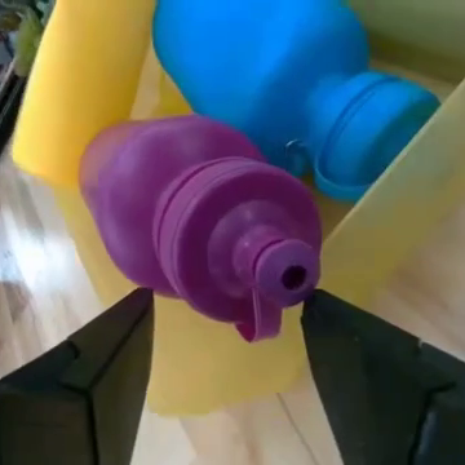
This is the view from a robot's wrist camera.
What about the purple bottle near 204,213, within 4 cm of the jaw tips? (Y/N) Y
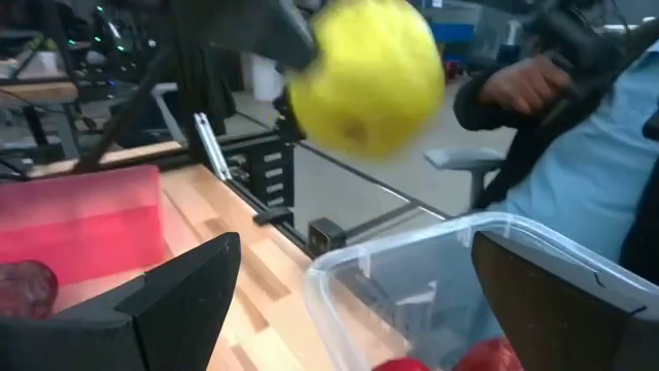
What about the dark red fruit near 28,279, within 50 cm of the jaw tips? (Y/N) Y
